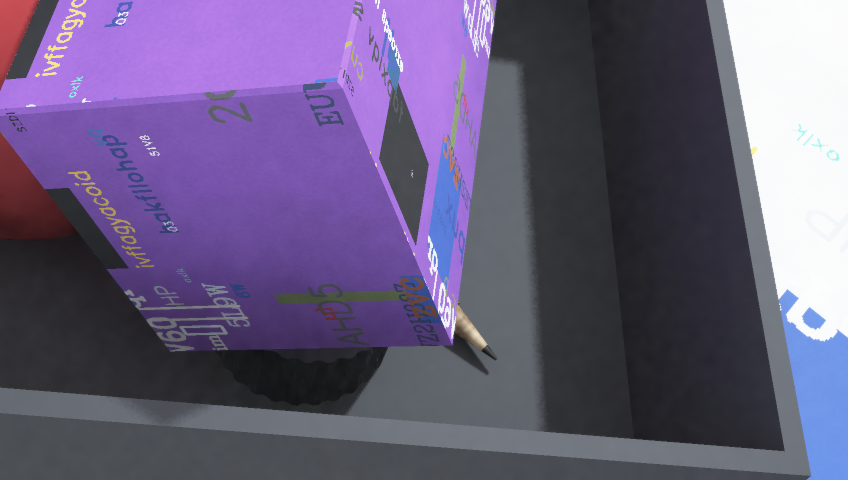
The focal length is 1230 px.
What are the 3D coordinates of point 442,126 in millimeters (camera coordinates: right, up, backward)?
(4, 23, -247)

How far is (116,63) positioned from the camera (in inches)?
8.04

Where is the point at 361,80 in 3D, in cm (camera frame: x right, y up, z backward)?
(-1.0, 2.6, -19.8)

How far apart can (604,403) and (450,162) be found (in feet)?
0.304

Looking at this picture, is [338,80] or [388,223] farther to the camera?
[388,223]

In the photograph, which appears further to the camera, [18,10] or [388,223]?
[18,10]

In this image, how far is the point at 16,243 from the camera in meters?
0.301

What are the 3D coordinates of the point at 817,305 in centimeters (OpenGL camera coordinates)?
(11.1, -1.9, -34.7)

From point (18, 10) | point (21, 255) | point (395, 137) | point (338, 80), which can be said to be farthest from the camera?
point (21, 255)

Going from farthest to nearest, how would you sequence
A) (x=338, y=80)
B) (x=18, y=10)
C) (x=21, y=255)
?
(x=21, y=255) > (x=18, y=10) > (x=338, y=80)

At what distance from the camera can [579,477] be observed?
0.230 metres

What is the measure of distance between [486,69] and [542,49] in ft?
0.287

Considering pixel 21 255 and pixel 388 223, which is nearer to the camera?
pixel 388 223

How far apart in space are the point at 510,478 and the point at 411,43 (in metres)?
0.083

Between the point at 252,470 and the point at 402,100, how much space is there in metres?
0.073

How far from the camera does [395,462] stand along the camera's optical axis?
223 mm

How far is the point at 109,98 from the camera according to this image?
0.199 m

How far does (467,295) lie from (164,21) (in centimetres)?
13.6

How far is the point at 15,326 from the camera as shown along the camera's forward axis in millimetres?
290

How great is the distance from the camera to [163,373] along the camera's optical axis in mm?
291

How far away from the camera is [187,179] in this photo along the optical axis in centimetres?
21.3

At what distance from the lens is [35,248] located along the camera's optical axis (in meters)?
0.302

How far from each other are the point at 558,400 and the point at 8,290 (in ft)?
0.451
